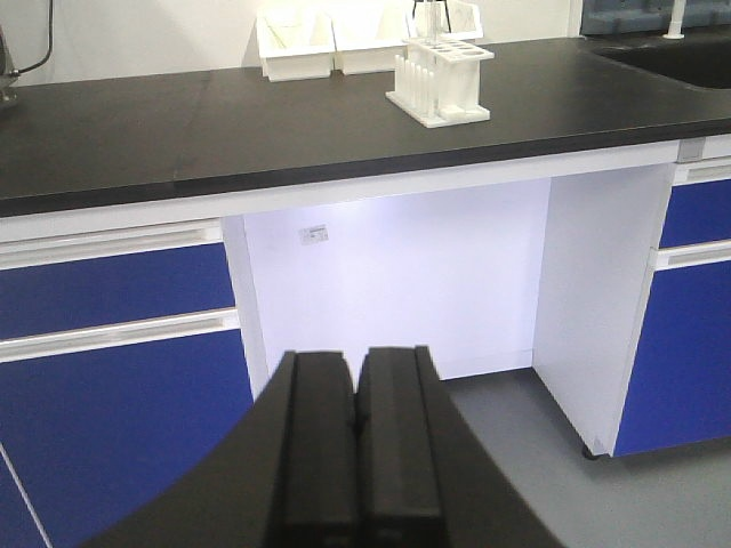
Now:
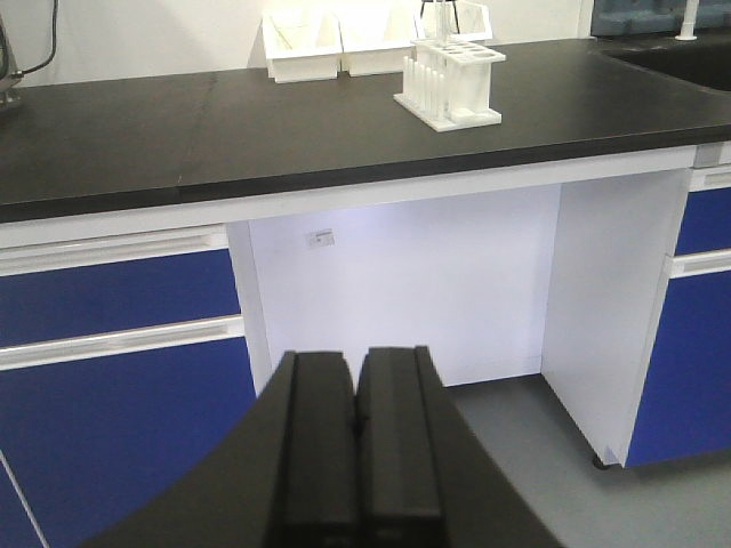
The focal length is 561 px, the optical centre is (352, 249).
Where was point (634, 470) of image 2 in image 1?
[622, 460]
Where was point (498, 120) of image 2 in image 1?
[487, 116]
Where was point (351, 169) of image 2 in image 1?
[342, 164]
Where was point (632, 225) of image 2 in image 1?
[618, 219]
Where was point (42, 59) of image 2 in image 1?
[39, 59]
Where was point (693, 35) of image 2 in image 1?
[681, 34]
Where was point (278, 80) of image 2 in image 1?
[272, 79]
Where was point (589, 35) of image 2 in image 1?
[579, 34]
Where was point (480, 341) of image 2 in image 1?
[472, 336]
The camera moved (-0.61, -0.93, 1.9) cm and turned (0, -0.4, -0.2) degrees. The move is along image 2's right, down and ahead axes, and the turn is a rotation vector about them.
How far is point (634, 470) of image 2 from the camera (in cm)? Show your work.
Match in image 1: (622, 460)
Lens distortion: small
With the camera's turn undone = (622, 460) rotated by (0, 0.4, 0.2) degrees = (626, 462)
Shift in x = 626 - 634 = -8 px, too small to triangulate
Depth by eye ≈ 116.7 cm
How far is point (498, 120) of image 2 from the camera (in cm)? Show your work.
Match in image 1: (487, 116)
Lens distortion: small
With the camera's turn undone = (487, 116) rotated by (0, 0.4, 0.2) degrees = (492, 116)
Shift in x = 492 - 498 = -6 px, too small to triangulate
Depth by eye ≈ 83.5 cm
